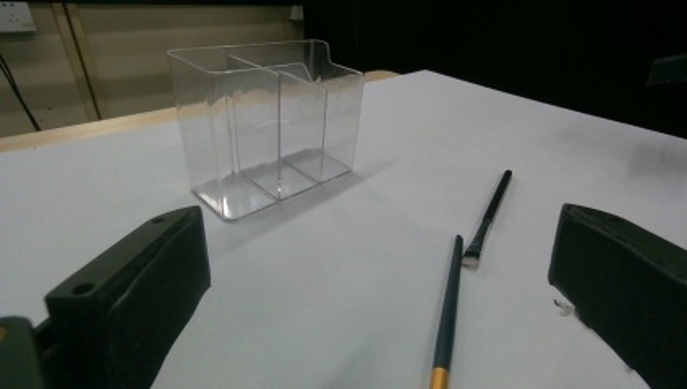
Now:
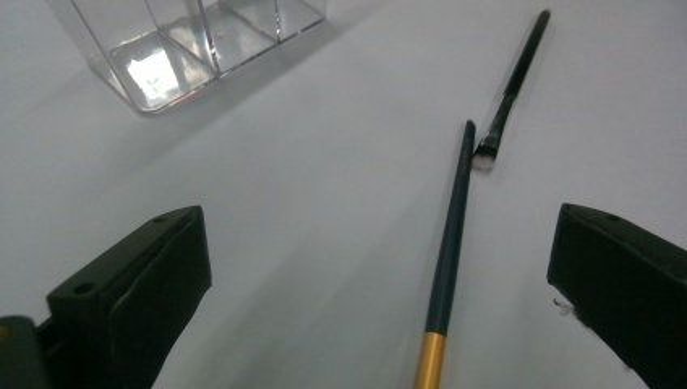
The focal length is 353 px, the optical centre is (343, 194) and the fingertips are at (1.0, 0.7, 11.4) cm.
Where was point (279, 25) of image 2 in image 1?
[321, 173]
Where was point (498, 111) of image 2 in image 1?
[478, 229]
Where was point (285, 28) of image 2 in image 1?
[325, 175]
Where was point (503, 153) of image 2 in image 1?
[484, 257]
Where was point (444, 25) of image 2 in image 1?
[435, 177]
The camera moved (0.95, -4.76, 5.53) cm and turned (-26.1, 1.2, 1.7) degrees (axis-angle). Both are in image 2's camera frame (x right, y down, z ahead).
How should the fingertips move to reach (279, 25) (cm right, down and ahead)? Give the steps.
Match in image 1: (321, 173)
Lens distortion: small
Corrected for the turn = (321, 173) rotated by (26.1, -1.2, -1.7) degrees = (306, -5)
Shift in y = -5 − 25 = -30 px
Pixels from centre = -5 − 194 = -199 px
Depth = (focal length × move down − pixels from centre × move ahead) / shift = (353 × (-4.76) − (-199) × 5.53) / (-30) = (-1680.28 − (-1100.47)) / (-30) = -579.81 / (-30) = 19.3 cm
Right of the camera = (x − centre x) × depth / focal length = (279 − 343) × 19.3 / 353 = -3.5 cm
Down from the camera = (y − centre y) × depth / focal length = (25 − 194) × 19.3 / 353 = -9.2 cm
Offset = (right, down, depth) − fingertips = (-3.5, -9.2, 19.3) − (1.0, 0.7, 11.4) = (-4.5, -9.9, 7.9) cm
Would closing now pinch that exact spot? no
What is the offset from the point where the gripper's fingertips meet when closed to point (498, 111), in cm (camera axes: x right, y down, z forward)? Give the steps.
Match in image 1: (478, 229)
Lens distortion: small
Corrected for the turn = (478, 229) rotated by (26.1, -1.2, -1.7) degrees = (476, 59)
Shift in y = 59 − 111 = -52 px
Pixels from centre = 59 − 194 = -135 px
Depth = (focal length × move down − pixels from centre × move ahead) / shift = (353 × (-4.76) − (-135) × 5.53) / (-52) = (-1680.28 − (-746.55)) / (-52) = -933.73 / (-52) = 18.0 cm
Right of the camera = (x − centre x) × depth / focal length = (498 − 343) × 18.0 / 353 = 7.9 cm
Down from the camera = (y − centre y) × depth / focal length = (111 − 194) × 18.0 / 353 = -4.2 cm
Offset = (right, down, depth) − fingertips = (7.9, -4.2, 18.0) − (1.0, 0.7, 11.4) = (6.9, -4.9, 6.6) cm
Would closing now pinch that exact spot? no
